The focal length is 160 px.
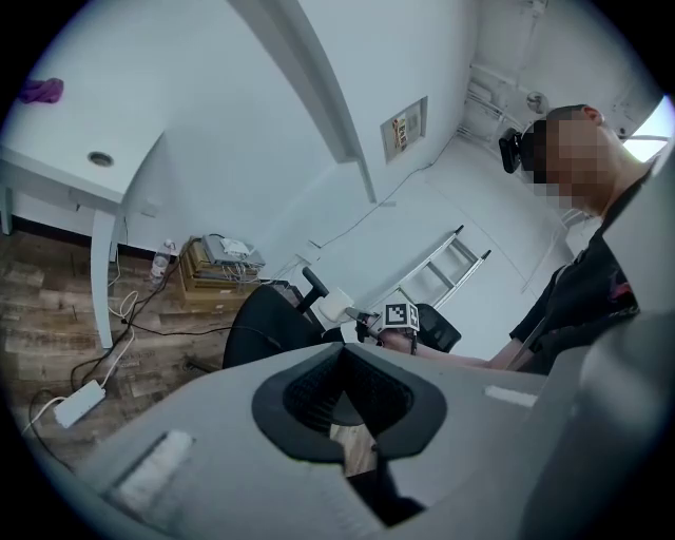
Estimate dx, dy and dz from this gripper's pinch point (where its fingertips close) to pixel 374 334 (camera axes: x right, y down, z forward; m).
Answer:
(0.080, 0.119, 0.259)

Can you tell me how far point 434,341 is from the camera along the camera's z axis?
71.2 cm

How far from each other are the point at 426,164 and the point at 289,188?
5.236 feet

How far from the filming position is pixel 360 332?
0.43 m

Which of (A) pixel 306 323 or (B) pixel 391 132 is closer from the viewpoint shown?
(A) pixel 306 323

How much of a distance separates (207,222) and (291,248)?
2.547 feet

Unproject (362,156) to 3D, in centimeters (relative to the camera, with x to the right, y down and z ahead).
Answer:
(16.4, -77.4, 100.7)

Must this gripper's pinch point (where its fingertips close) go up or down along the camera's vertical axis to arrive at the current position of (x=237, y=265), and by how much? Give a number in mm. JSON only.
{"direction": "up", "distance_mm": 50}

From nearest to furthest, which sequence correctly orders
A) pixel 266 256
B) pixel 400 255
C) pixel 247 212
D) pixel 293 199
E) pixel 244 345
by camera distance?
pixel 244 345 → pixel 247 212 → pixel 293 199 → pixel 266 256 → pixel 400 255

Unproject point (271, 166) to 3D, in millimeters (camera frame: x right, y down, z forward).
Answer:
(-397, -580, 809)

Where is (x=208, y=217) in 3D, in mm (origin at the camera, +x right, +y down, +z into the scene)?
(-777, -279, 771)

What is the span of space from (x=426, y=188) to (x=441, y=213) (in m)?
0.33

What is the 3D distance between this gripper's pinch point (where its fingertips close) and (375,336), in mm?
297

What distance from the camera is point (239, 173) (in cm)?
72.1

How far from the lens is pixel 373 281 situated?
1.58 meters

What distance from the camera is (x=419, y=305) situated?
33.32 inches

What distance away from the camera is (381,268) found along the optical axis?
1.57 m

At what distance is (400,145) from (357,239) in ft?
3.23

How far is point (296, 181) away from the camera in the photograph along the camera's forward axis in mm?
1002

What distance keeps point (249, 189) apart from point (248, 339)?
83.0 centimetres

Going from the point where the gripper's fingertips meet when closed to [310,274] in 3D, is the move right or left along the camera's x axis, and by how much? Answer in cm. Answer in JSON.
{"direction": "left", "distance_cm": 14.4}

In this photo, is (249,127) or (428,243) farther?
(428,243)

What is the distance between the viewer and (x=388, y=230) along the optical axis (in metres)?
1.58

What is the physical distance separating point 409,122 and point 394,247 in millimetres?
1130

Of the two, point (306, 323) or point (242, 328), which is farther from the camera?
point (306, 323)

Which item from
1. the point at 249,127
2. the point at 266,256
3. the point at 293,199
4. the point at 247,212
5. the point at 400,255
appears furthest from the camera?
the point at 400,255

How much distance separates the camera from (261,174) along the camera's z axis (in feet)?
2.65
